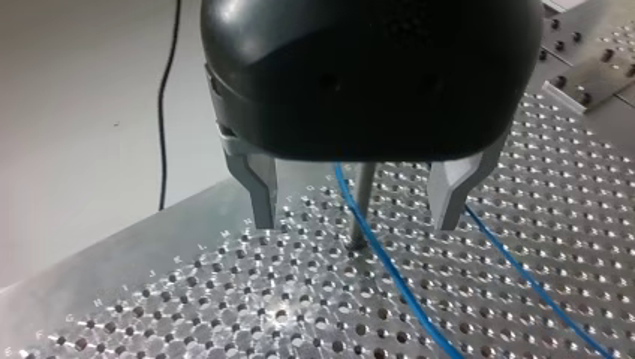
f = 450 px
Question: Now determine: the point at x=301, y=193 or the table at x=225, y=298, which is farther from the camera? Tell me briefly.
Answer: The point at x=301, y=193 is deeper.

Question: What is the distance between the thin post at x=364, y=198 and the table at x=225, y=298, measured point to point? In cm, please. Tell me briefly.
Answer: I'd say 12.4 centimeters.

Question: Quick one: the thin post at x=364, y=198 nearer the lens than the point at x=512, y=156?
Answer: Yes.

